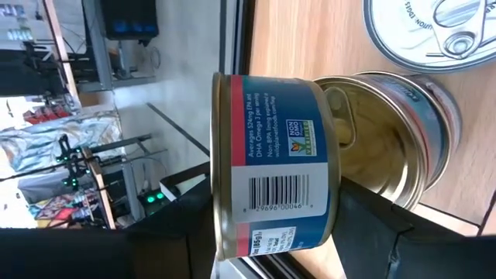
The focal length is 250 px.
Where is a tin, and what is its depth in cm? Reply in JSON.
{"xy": [276, 175], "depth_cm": 8.1}
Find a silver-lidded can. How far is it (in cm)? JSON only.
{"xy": [435, 34], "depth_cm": 13.2}
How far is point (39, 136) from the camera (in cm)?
382.3
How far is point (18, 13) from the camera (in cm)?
221.2
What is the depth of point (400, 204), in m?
0.111
